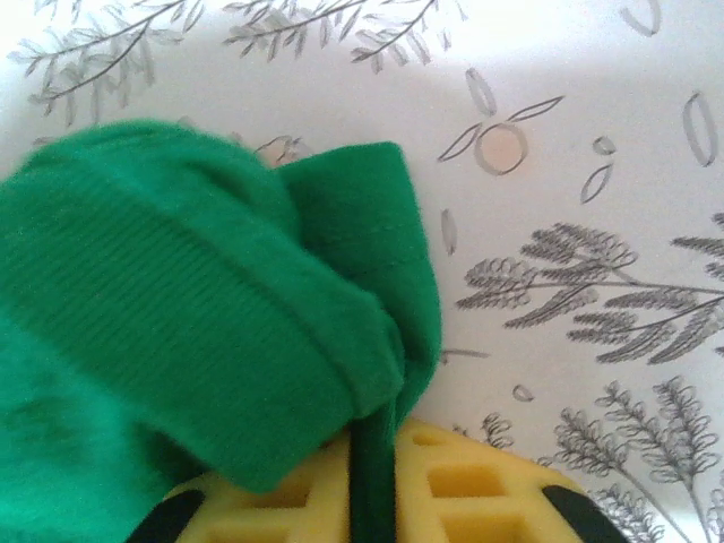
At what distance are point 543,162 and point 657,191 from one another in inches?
0.83

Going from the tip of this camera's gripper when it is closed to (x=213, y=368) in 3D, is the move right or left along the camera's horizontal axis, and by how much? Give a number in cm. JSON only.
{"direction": "left", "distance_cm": 2.3}

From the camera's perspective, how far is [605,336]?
3.32 inches

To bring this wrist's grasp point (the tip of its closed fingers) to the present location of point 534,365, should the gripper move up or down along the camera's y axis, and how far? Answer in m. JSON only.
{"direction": "up", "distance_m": 0.017}

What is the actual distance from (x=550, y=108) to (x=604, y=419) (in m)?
0.061

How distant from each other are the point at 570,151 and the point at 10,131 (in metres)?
0.122

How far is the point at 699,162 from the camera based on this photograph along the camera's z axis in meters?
0.078

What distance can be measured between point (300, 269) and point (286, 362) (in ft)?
0.048

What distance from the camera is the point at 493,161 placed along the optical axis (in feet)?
0.276

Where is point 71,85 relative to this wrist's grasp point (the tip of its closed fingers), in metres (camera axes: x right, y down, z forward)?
(-0.066, -0.077, 0.003)

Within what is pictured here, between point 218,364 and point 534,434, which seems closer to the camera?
point 218,364

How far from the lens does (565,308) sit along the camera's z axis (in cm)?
8.5

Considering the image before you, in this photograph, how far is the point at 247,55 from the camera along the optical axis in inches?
3.52

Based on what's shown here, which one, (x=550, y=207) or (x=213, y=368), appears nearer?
(x=213, y=368)

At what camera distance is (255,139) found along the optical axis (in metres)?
0.091

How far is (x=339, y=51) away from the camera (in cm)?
8.6

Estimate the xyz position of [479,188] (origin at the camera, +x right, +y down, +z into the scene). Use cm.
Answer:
(2.2, -1.6, 8.5)

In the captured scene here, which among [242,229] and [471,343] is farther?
[471,343]

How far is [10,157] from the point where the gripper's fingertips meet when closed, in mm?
104

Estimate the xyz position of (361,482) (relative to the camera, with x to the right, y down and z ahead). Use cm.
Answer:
(-0.1, 3.7, 7.8)

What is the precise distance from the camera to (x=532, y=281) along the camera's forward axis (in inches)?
3.36

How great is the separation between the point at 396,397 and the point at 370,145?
0.049m

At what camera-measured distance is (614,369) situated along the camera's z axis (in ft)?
0.278

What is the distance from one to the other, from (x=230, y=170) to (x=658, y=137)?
0.076m

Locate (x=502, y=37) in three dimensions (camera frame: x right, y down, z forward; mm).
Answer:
(26, -43, 81)
